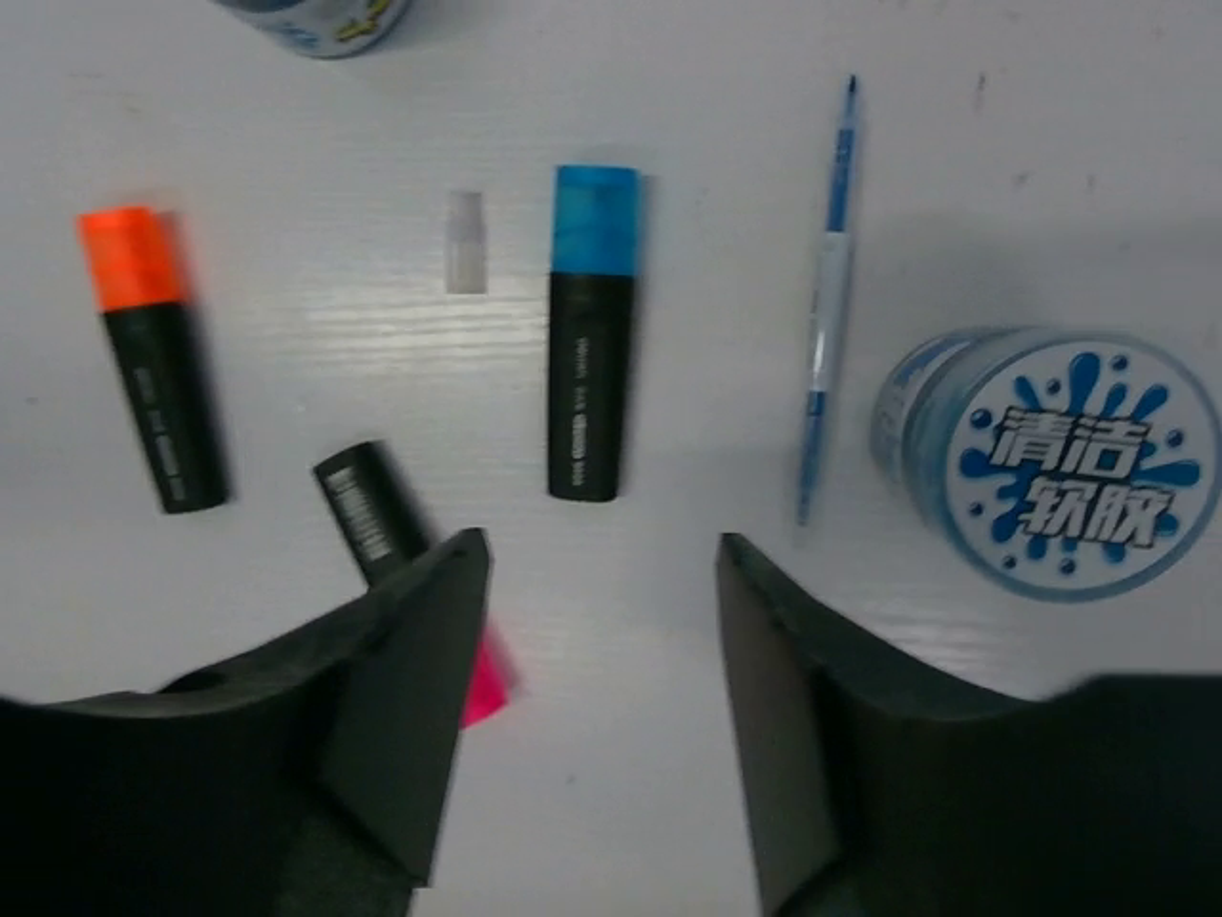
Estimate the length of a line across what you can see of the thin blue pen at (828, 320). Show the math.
Real size ≈ 13.4 cm
Opposite edges: (803, 526), (857, 98)
Size in the image = √((857 - 803)² + (526 - 98)²) = 431 px
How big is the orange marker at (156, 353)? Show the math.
Real size ≈ 10.4 cm
Opposite edges: (118, 208), (198, 509)
Size in the image = √((198 - 118)² + (509 - 208)²) = 311 px
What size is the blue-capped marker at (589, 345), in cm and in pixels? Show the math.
Real size ≈ 10.4 cm
Opposite edges: (580, 501), (600, 167)
Size in the image = √((600 - 580)² + (501 - 167)²) = 335 px
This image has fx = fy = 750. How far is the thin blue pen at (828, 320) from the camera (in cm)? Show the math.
Depth = focal length × real size / size in the image = 750 × 13.4 / 431 = 23.3 cm
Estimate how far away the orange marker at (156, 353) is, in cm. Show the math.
Depth = focal length × real size / size in the image = 750 × 10.4 / 311 = 25.1 cm
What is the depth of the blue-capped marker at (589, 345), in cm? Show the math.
Depth = focal length × real size / size in the image = 750 × 10.4 / 335 = 23.3 cm
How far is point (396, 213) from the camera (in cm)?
24.7
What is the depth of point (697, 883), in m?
0.278
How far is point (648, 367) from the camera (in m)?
0.246
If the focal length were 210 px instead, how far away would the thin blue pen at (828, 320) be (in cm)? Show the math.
Depth = focal length × real size / size in the image = 210 × 13.4 / 431 = 6.5 cm
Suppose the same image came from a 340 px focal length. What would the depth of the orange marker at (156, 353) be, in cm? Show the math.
Depth = focal length × real size / size in the image = 340 × 10.4 / 311 = 11.4 cm
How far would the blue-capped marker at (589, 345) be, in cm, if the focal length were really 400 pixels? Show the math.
Depth = focal length × real size / size in the image = 400 × 10.4 / 335 = 12.4 cm
